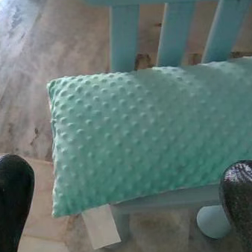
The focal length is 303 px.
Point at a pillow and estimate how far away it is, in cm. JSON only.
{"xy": [179, 126], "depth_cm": 46.8}
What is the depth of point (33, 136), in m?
0.905
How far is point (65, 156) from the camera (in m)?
0.474
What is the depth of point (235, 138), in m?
0.465
